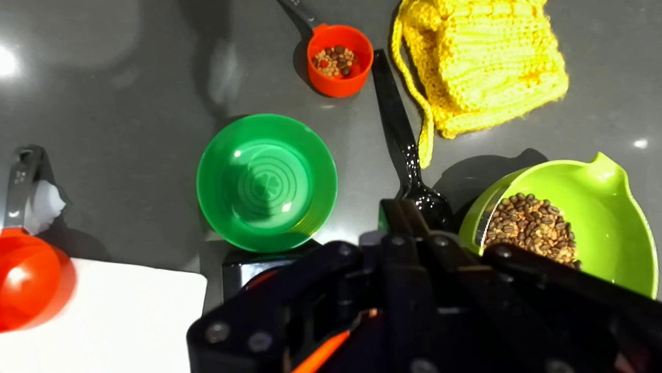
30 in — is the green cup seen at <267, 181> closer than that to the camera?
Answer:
Yes.
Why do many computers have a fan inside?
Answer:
The fan moves air to carry heat away from parts such as the processor.
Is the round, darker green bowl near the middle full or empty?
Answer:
It looks empty.
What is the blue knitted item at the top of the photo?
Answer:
It's yellow, not blue; it looks like a knitted pouch.
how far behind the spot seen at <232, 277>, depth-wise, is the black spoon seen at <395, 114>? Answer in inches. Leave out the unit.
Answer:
4.1
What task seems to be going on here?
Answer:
Someone or a robot seems to be scooping or weighing out coffee beans.
